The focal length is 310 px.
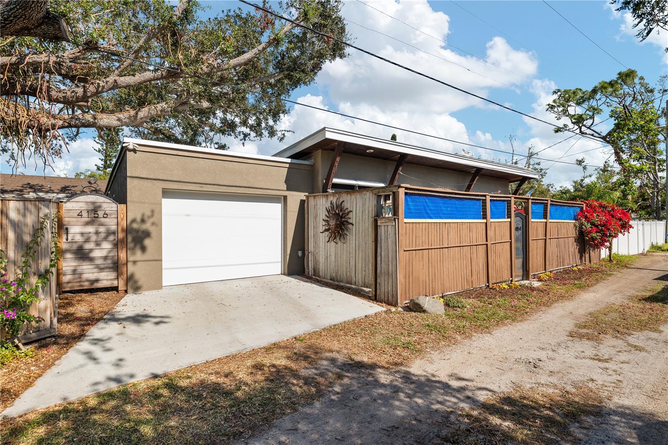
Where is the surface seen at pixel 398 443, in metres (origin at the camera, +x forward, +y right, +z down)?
(2.36, 0.50, 1.70)

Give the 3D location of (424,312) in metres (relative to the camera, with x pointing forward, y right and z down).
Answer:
(5.76, 1.70, 1.67)

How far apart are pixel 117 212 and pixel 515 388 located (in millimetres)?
7589

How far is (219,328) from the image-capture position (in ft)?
15.8

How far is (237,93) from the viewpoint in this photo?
1131 cm

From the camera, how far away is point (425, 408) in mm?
2852

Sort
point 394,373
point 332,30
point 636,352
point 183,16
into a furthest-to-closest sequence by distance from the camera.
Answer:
point 332,30, point 183,16, point 636,352, point 394,373

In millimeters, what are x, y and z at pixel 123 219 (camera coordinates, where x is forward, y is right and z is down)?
(6602, -4513, -67)

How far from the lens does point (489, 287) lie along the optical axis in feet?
25.7

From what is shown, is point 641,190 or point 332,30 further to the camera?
point 641,190

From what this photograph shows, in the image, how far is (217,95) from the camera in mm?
10508

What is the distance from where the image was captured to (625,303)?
6.70m

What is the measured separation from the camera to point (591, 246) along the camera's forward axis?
12.0 m

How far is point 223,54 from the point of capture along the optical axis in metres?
10.0

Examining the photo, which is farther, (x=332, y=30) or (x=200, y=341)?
(x=332, y=30)

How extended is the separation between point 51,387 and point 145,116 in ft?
30.1

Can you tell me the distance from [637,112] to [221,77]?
25.0 metres

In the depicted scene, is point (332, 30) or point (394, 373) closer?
point (394, 373)

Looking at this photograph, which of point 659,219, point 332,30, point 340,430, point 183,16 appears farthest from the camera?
point 659,219

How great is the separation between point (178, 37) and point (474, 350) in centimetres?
1088

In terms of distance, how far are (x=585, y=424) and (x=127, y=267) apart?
303 inches

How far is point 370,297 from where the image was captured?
661 cm

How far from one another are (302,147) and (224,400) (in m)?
6.87
